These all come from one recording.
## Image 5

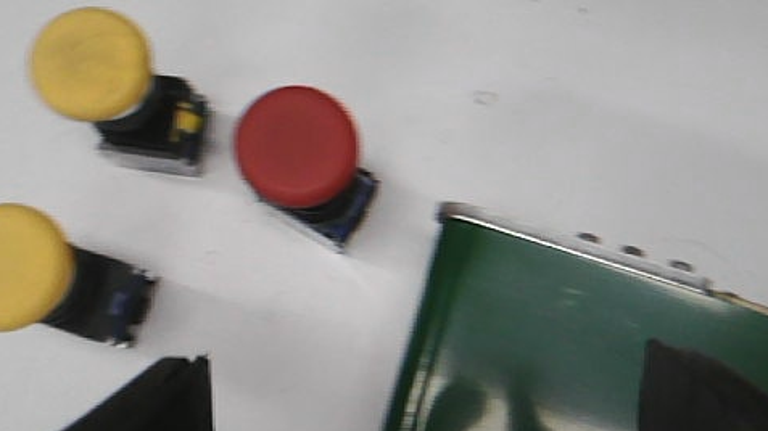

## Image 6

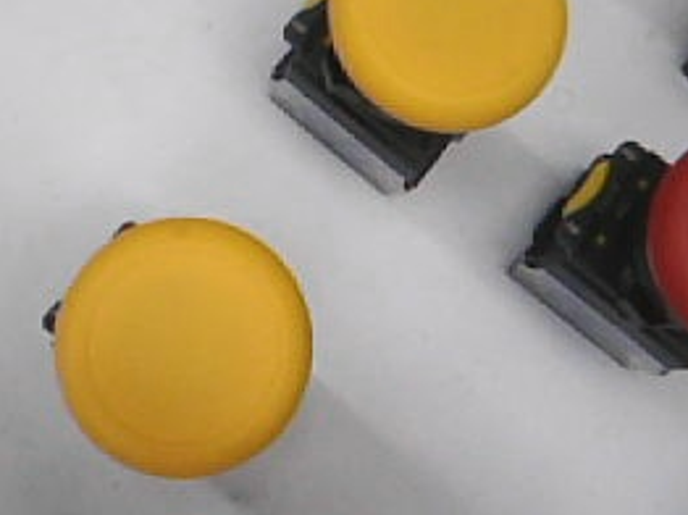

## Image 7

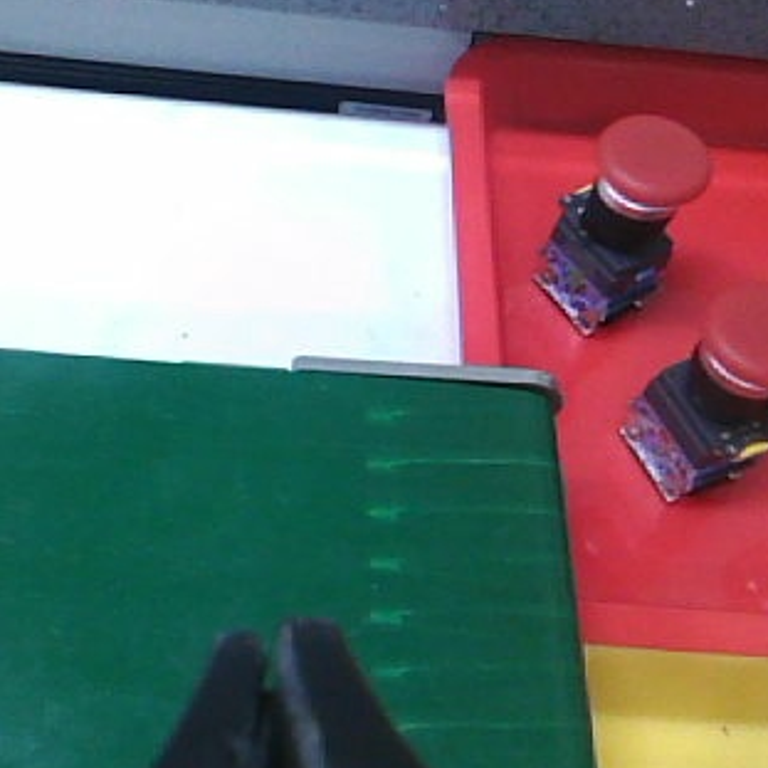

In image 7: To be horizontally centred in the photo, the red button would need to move left.
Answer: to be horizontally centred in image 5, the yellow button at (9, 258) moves right.
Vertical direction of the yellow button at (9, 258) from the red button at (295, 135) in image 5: down
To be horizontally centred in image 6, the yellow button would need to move right.
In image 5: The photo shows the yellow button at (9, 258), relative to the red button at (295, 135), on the left.
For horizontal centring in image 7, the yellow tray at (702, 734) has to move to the left.
